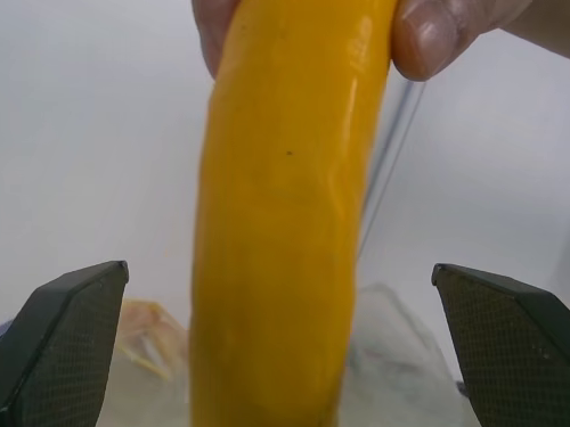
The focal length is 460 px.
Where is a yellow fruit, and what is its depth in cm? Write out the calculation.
Position in the image: (281, 252)
Edges: (196, 222), (357, 246)
Size in pixels = √((357 − 196)² + (246 − 222)²) = 163 px
True size ≈ 3.3 cm
Depth = focal length × true size / size in pixels = 460 × 3.3 / 163 = 9.3 cm
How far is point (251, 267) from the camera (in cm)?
8.6
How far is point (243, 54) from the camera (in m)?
0.09
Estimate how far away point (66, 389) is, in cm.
7.1
